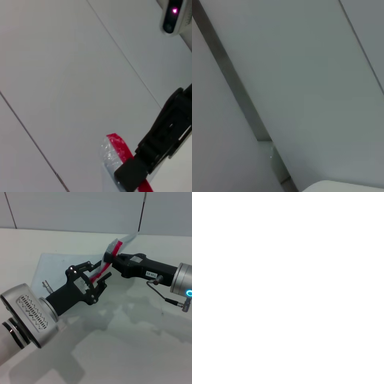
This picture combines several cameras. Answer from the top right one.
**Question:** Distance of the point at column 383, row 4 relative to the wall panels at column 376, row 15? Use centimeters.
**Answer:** 2.0cm or so.

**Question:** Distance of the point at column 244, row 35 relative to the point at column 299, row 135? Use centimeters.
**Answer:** 21.7cm or so.

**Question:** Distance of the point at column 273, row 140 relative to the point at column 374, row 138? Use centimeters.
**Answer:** 38.2cm or so.

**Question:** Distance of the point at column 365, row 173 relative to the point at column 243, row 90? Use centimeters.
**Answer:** 39.1cm or so.

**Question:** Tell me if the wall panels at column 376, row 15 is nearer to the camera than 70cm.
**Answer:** yes

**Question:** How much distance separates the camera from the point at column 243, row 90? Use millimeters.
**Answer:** Approximately 1000mm.

